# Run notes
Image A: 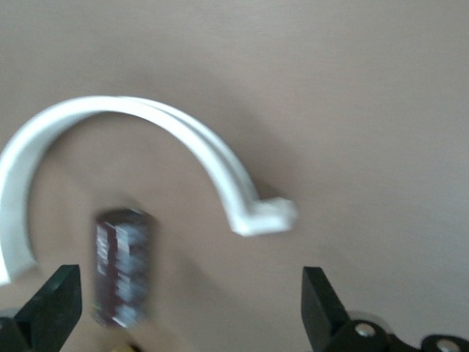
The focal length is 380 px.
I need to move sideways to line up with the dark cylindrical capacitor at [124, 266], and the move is 4.0cm to the left.
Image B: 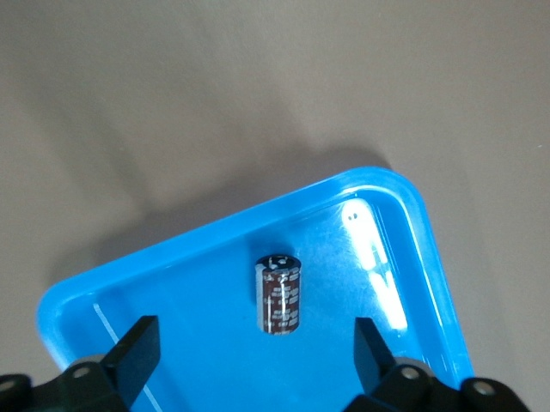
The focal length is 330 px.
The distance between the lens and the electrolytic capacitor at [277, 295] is 20.9cm.
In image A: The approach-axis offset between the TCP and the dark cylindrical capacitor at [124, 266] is 4.3cm.
